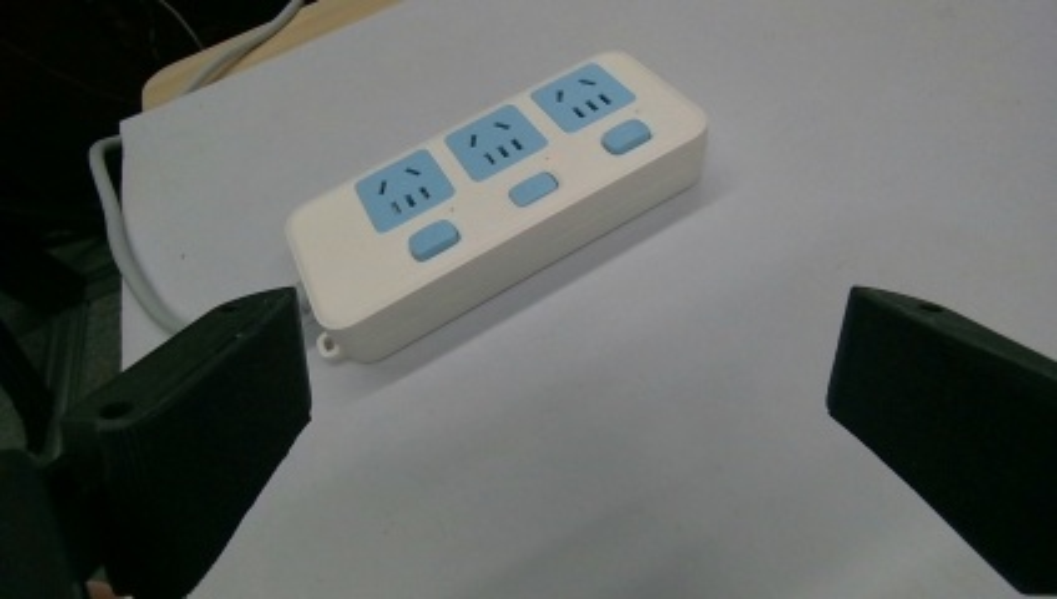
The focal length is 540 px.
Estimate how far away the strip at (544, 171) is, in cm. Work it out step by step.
Real size ≈ 16.3 cm
Edge pixels: (309, 300), (681, 97)
Size in pixels = sqrt((681 - 309)^2 + (300 - 97)^2) = 424 px
Distance from the camera = focal length * real size / size in pixels = 540 * 16.3 / 424 = 20.8 cm
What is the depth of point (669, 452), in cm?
17.1
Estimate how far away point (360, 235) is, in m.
0.206
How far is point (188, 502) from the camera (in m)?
0.064
